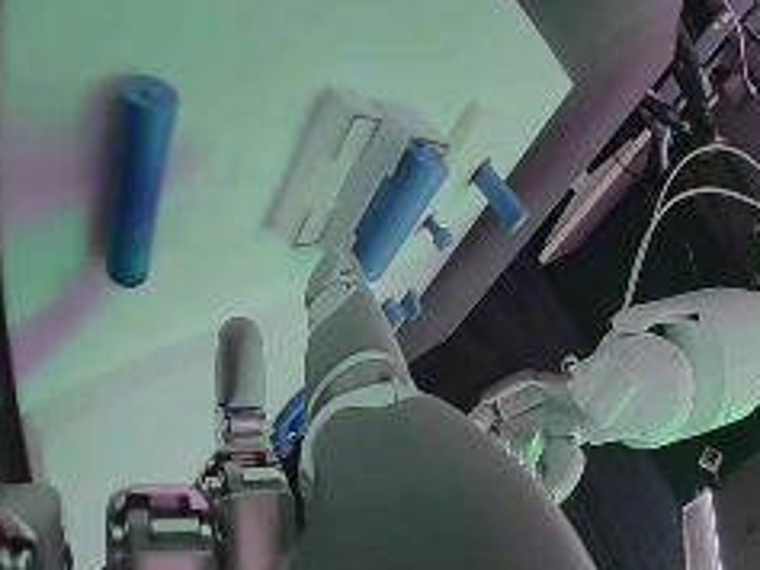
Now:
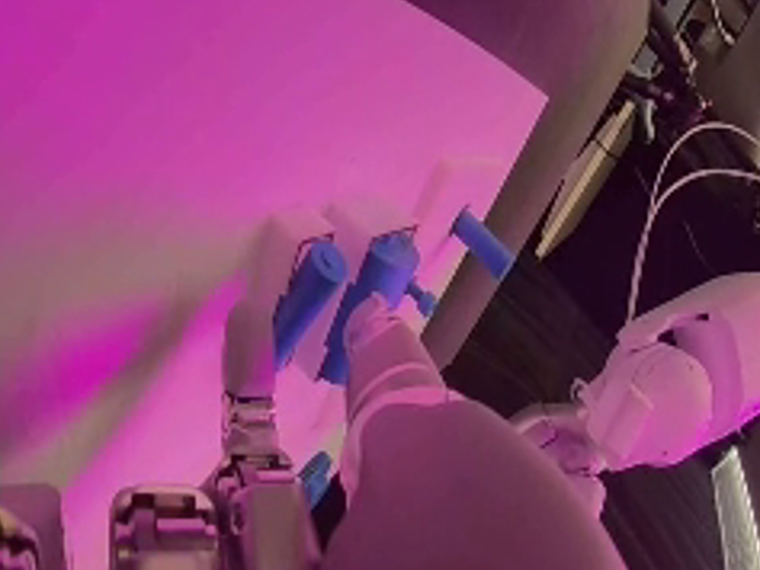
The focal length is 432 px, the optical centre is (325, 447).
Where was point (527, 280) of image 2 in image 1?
[526, 285]
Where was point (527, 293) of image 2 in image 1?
[525, 299]
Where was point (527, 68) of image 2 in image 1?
[559, 48]
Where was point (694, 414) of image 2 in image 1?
[676, 402]
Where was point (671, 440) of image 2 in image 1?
[652, 421]
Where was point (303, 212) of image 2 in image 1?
[357, 96]
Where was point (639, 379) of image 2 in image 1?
[628, 359]
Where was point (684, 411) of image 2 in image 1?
[667, 397]
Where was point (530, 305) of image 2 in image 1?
[527, 310]
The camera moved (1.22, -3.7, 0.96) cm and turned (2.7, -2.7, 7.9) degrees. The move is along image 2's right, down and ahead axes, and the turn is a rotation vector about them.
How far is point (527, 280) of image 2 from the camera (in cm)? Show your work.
Same point in image 1: (526, 285)
Lens distortion: too large to triangulate
Estimated depth ≈ 204.7 cm
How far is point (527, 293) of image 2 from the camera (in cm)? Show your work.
Same point in image 1: (525, 299)
Lens distortion: too large to triangulate
Estimated depth ≈ 198.9 cm
